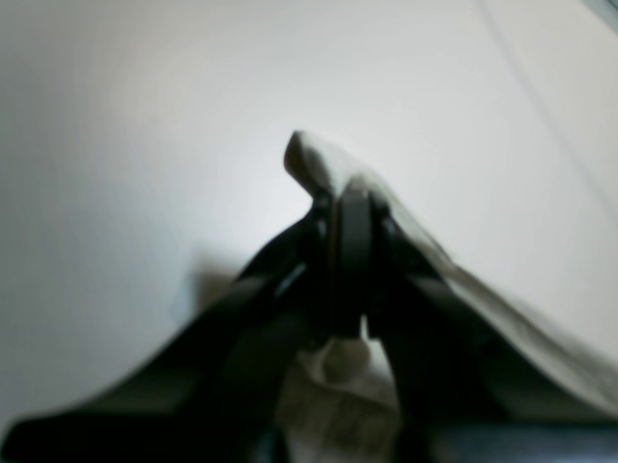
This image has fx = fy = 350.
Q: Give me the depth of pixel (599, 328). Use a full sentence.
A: The z-distance from the camera to pixel (599, 328) is 22 centimeters.
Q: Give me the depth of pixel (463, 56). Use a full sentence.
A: The z-distance from the camera to pixel (463, 56) is 29 centimeters.
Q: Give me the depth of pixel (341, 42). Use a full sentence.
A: The z-distance from the camera to pixel (341, 42) is 25 centimeters.
